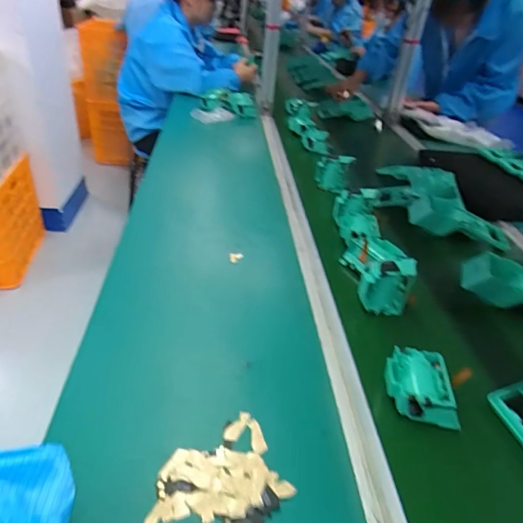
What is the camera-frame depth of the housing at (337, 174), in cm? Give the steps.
Edges: (317, 162), (354, 162)
Actual size parallel to the image plane ≈ 8.4 cm
Size in pixels = 354 − 317 = 37 px
Focal length ≈ 420 px
Distance from the camera = focal length × actual size ÷ size in pixels = 420 × 8.4 ÷ 37 = 95.4 cm
